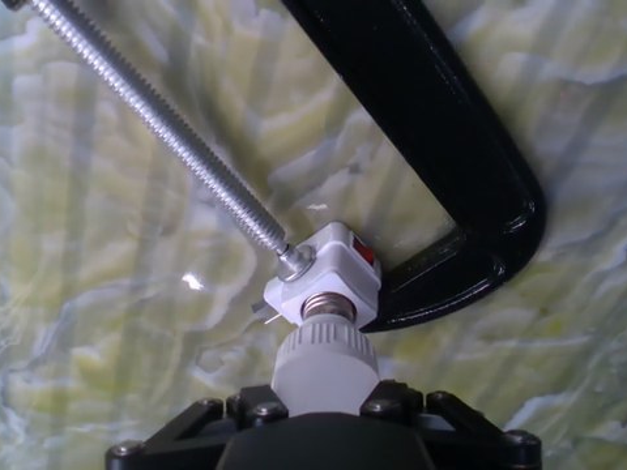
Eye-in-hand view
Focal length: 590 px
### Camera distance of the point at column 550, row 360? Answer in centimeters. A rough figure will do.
approximately 37 cm

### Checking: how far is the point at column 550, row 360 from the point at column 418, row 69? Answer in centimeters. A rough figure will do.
approximately 22 cm

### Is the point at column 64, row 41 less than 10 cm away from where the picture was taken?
no

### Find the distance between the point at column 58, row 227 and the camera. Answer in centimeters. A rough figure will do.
approximately 33 cm

